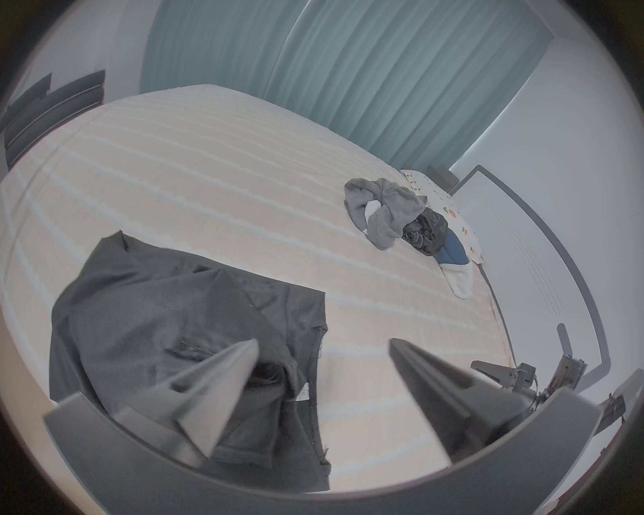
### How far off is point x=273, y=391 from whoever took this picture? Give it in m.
0.141

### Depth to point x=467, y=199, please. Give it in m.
0.992

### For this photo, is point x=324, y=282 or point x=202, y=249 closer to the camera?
point x=202, y=249

